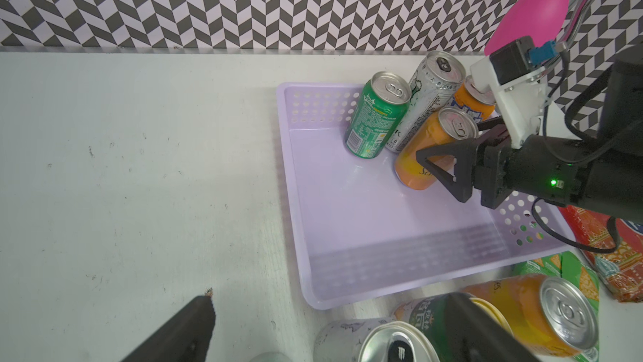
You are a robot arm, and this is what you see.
If the robot moves its gripper to the right, does the gripper move away from the green can seen at 377,114?

no

Right or left: which way would the silver can seen at 426,92 need to move to be horizontally centred in the frame?

left

Which sideways move, left or right, gets the gripper away from the lilac basket seen at 363,223?

left

If the lilac basket seen at 363,223 were slid to the silver can seen at 426,92, which way would it move in the image, down or up?

up

To bring the green can seen at 377,114 over to the lilac basket seen at 363,223, does the robot need to move it down or up in the image?

down

